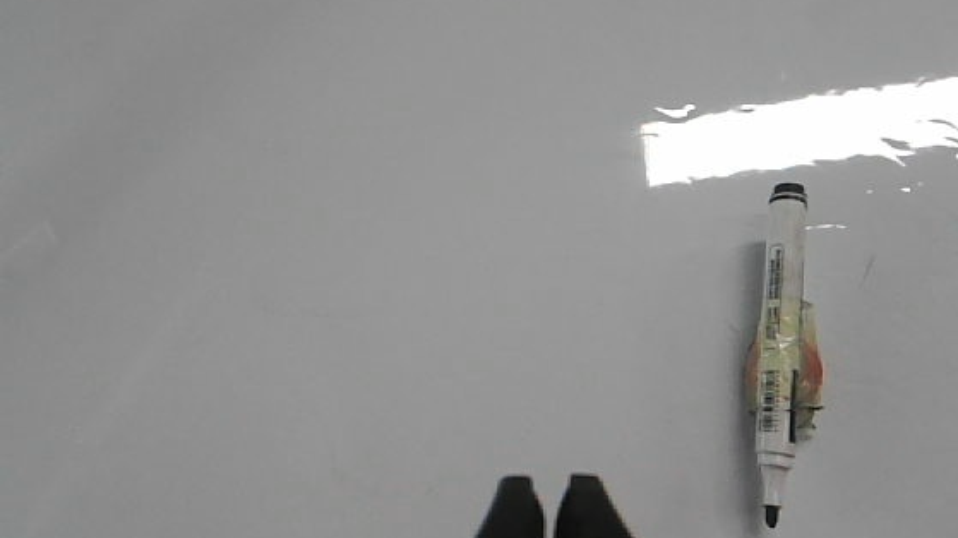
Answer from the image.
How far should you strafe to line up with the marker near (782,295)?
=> Right: 9.4 cm.
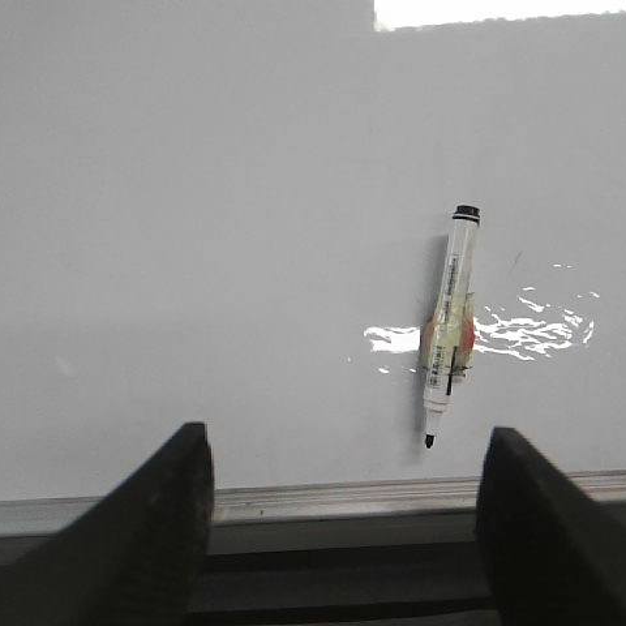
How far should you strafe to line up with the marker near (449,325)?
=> Right: 5.8 cm.
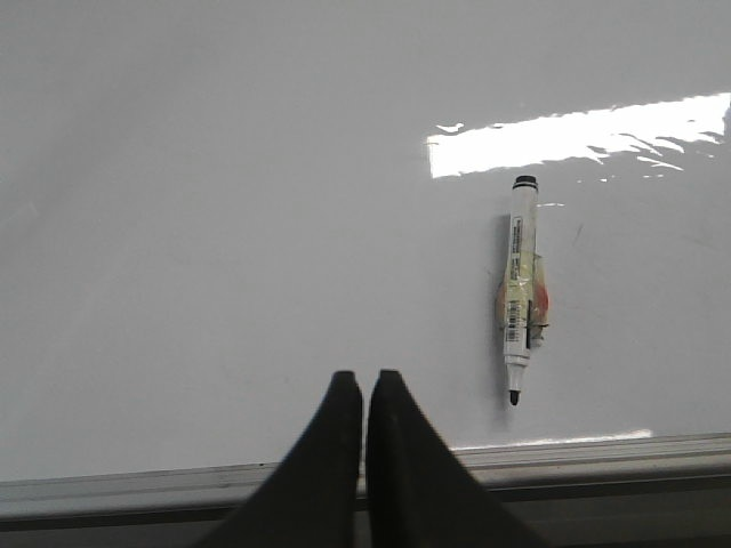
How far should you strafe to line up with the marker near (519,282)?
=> Right: 9.1 cm.
